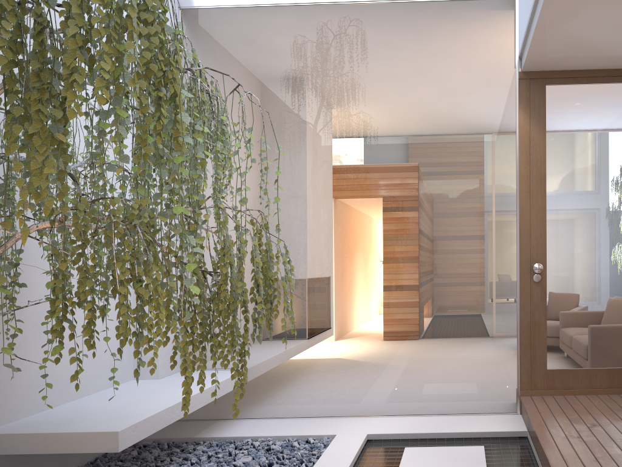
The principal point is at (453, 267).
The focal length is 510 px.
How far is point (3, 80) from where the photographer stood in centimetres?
120

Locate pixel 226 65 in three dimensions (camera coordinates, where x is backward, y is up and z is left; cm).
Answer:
(-391, 155, 178)

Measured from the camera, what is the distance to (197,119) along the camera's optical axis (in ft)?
5.88

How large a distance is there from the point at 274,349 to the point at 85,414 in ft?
4.30

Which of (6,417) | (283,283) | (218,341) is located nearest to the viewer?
(218,341)

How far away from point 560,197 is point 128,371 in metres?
3.33

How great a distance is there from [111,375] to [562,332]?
316 centimetres

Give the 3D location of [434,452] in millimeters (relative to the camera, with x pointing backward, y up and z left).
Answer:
(-3136, -1132, 102)

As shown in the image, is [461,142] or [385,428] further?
[461,142]

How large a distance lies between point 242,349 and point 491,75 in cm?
283

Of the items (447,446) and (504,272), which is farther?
(504,272)

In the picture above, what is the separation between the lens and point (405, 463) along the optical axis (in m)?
2.98

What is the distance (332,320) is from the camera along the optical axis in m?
3.91

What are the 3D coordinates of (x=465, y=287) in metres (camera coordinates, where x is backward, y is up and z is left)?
(-3.89, -0.15, -0.09)

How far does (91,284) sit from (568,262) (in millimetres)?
3100

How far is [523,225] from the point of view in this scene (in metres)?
3.88

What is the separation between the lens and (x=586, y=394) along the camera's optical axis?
12.7ft

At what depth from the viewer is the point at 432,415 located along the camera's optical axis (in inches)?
153

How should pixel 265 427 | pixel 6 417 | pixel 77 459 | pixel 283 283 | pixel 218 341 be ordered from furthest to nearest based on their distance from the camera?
pixel 265 427, pixel 77 459, pixel 6 417, pixel 283 283, pixel 218 341

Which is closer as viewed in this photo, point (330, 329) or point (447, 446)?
point (447, 446)

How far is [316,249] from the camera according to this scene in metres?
3.91

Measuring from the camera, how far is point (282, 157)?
391cm

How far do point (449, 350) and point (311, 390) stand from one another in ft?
3.58
